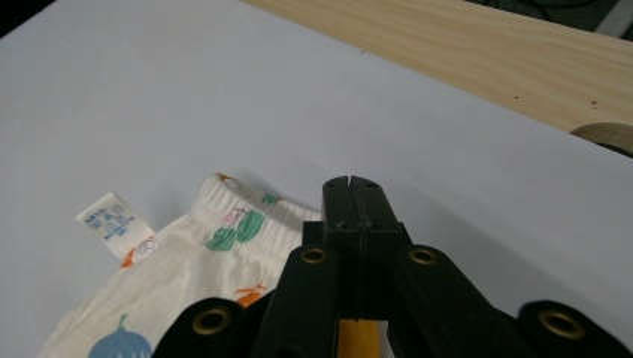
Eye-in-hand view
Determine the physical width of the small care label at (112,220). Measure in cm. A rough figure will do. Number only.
2
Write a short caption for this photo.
Robot gripper over a printed cloth garment
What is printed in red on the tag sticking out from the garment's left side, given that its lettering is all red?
The lettering is blue, not red.
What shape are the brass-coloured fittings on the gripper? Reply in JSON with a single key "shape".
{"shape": "ring"}
